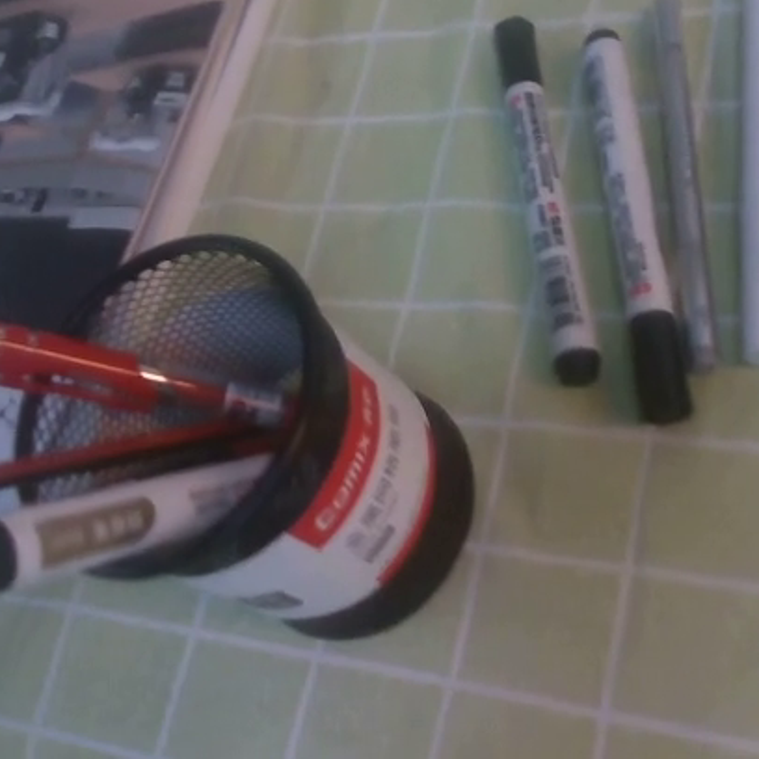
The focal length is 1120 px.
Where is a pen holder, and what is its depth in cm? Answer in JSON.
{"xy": [343, 536], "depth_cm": 29.4}
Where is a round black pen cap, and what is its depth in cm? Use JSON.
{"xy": [657, 348], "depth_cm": 33.5}
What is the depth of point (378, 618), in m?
0.33
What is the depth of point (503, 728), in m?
0.32
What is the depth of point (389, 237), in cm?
41.0
